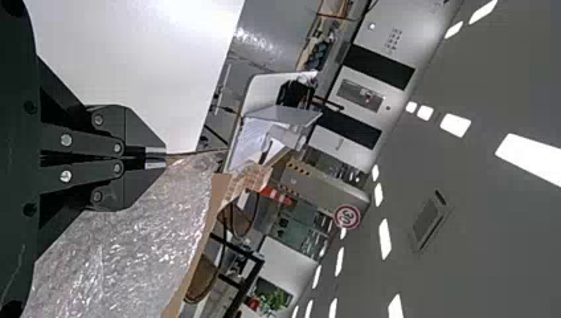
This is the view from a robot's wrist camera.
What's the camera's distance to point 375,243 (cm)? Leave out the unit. 606.6
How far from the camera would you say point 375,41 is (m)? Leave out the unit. 9.879
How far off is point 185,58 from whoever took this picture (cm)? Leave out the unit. 41.6
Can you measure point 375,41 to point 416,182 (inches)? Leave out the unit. 251.3
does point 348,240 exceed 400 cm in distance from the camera yep
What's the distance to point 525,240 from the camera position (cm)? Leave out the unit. 226.0
